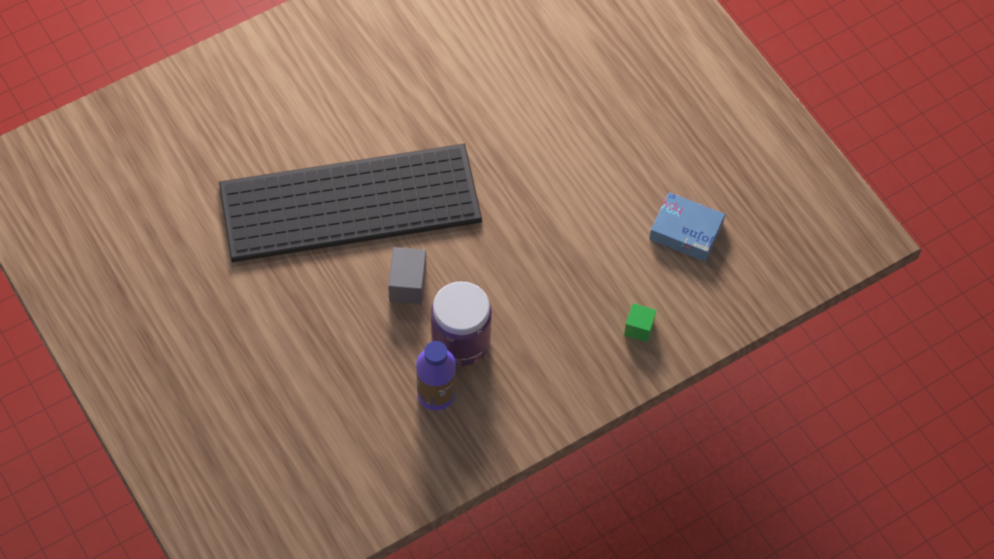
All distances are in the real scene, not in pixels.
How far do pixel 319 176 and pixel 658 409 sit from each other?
3.038ft

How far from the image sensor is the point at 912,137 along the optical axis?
3888 mm

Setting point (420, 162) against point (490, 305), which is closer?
point (490, 305)

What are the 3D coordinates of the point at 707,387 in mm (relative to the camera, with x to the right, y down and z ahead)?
(371, 189, 3622)

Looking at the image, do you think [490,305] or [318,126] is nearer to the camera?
[490,305]

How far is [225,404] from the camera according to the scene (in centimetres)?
278.0

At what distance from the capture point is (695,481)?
139.07 inches

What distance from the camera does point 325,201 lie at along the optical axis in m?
2.92

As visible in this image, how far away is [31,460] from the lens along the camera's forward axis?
11.567 ft

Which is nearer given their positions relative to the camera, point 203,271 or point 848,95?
point 203,271

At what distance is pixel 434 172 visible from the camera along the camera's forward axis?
2.95 metres

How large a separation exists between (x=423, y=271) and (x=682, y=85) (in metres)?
0.52

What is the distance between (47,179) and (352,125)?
1.458 feet

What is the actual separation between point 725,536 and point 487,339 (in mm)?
880

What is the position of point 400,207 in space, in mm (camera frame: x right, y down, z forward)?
(-137, -102, 2917)

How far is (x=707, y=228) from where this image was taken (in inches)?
114.11

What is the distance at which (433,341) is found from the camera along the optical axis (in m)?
2.69
